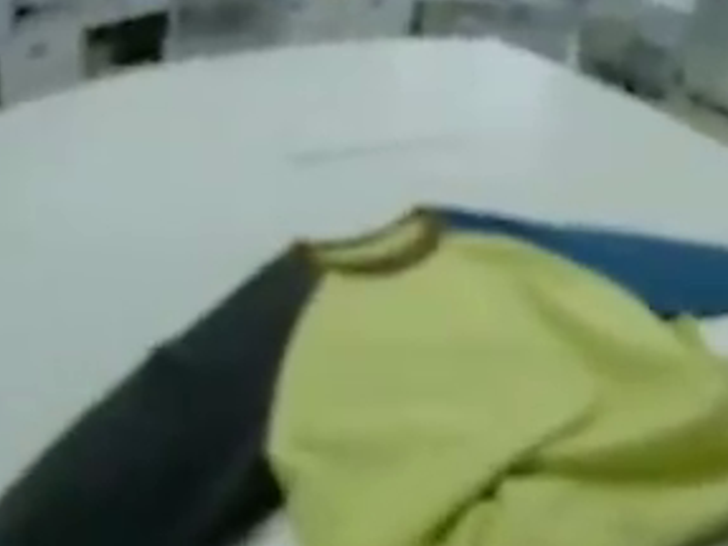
Measured from the camera, the shirt located at <480, 440> is 27 cm away.
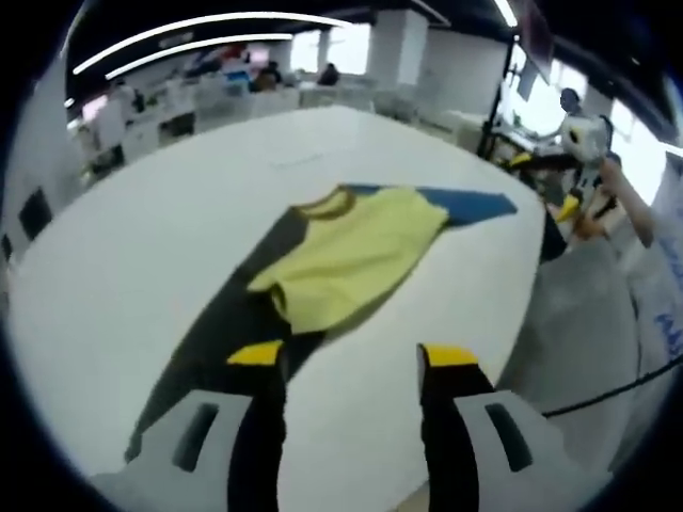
Measured from the camera, the yellow shirt located at <358, 256> is 30 cm away.
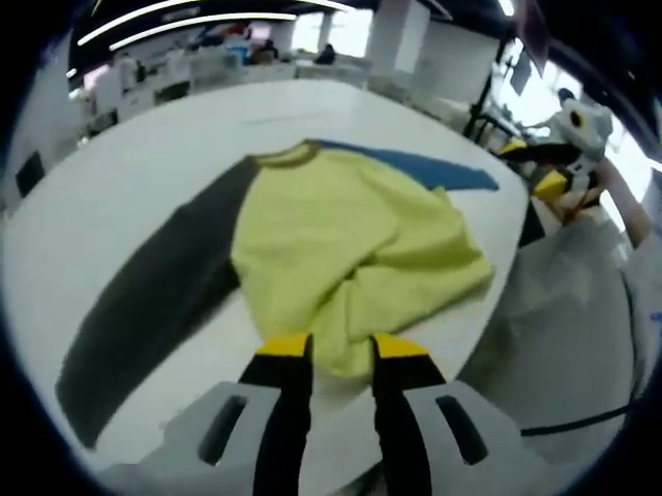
Measured from the camera, the dark grey sleeve located at <154, 300> is 15 cm away.
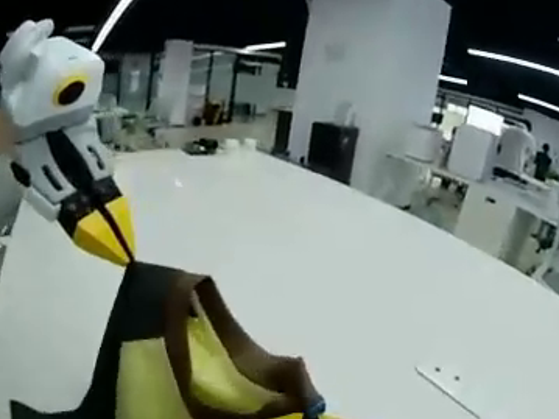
Measured from the camera, the spot at <153, 281> is 21 cm away.
